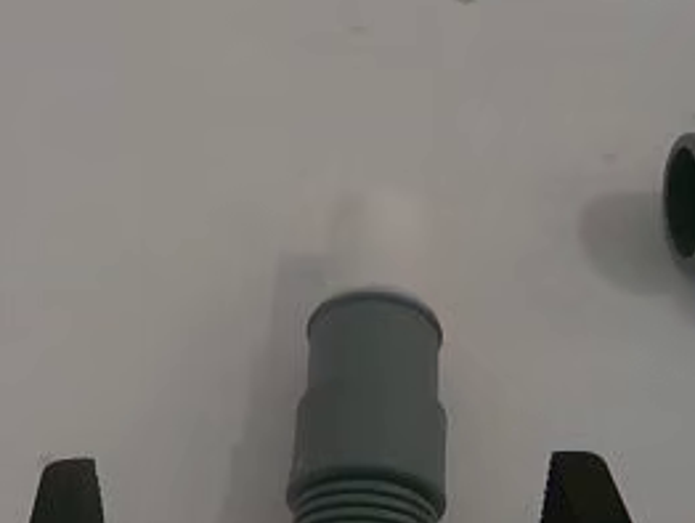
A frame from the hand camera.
Looking through the camera, the spot at pixel column 62, row 505 is about 149 millimeters away.
The Euclidean distance from the spot at pixel column 489, row 327 to the spot at pixel column 62, row 505 measures 107 millimeters.
The depth of the spot at pixel column 542, row 293 is 231 millimeters.
Out of the spot at pixel column 489, row 327 and the spot at pixel column 388, row 51, closest to the camera is the spot at pixel column 489, row 327.
Taking depth into account, the spot at pixel column 388, row 51 and the spot at pixel column 298, row 179 are 48 millimeters apart.
